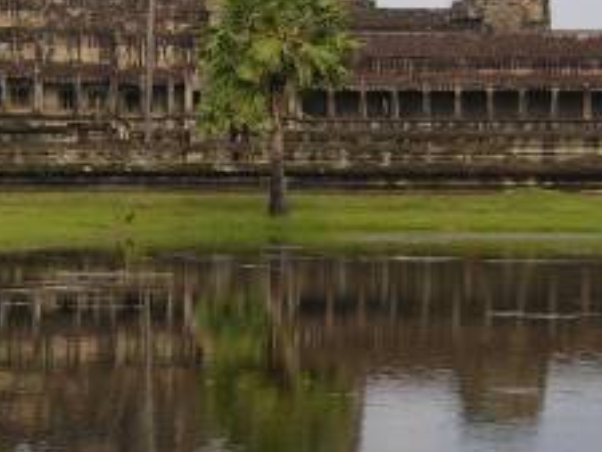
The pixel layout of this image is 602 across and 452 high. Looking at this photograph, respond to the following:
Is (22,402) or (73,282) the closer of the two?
(22,402)

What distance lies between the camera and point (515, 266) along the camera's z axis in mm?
49143

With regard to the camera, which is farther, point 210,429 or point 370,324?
point 370,324

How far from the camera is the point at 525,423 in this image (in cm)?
2508

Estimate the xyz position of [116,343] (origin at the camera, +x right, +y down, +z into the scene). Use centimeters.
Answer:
(-274, 175, 3211)

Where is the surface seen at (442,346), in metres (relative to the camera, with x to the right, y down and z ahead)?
(2.12, 1.80, 32.75)

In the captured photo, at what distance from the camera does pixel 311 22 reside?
72.5 meters

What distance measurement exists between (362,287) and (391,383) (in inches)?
578

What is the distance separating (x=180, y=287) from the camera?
4263cm

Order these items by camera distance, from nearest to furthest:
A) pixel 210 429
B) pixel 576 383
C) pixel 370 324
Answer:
1. pixel 210 429
2. pixel 576 383
3. pixel 370 324

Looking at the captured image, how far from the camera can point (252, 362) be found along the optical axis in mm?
30226

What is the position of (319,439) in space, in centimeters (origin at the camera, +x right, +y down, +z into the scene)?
(20, 231, 2349)

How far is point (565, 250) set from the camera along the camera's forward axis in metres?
55.5

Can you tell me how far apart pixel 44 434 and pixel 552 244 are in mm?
35732

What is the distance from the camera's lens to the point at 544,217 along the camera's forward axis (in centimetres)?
7064

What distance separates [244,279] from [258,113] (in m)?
29.4

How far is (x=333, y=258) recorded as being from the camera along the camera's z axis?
5192 cm

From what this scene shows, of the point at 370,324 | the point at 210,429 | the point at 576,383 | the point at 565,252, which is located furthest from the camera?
the point at 565,252

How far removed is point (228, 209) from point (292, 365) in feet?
148

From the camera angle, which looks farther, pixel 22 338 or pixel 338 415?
pixel 22 338

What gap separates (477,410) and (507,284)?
58.2 feet

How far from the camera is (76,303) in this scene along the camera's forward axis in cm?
3860

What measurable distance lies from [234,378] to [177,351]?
118 inches
